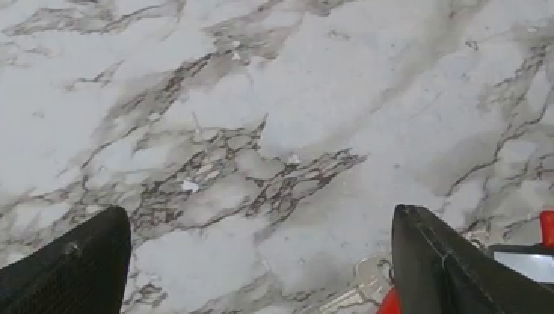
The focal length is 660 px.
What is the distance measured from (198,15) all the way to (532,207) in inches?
8.54

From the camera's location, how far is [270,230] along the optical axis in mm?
322

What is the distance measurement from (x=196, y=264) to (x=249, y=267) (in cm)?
2.5

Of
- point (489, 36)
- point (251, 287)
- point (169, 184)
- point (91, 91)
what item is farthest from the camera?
point (489, 36)

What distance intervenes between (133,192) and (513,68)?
0.22 meters

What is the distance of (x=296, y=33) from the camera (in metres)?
0.38

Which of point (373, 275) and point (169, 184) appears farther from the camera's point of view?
point (169, 184)

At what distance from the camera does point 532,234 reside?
1.057ft

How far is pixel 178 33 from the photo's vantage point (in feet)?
1.26

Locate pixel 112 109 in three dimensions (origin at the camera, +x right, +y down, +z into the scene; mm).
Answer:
(-89, -26, 356)

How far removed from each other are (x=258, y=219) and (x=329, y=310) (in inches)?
2.22

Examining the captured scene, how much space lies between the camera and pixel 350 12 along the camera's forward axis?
0.39 meters

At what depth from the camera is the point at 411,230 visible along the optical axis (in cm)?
13.1

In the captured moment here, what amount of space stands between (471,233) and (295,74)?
129mm

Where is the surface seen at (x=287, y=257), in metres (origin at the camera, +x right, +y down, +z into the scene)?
(0.005, 0.048, 0.315)

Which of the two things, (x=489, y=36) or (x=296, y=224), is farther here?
(x=489, y=36)

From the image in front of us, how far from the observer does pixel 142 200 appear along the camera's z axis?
330 mm

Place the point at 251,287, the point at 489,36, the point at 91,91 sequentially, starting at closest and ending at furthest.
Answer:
the point at 251,287
the point at 91,91
the point at 489,36

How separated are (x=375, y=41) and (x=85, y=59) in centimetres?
16.7

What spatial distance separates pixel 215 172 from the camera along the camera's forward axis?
0.34 meters

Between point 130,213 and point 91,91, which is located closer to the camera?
point 130,213

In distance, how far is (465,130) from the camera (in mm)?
352

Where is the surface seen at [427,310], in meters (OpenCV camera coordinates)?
(0.026, 0.027, 0.114)
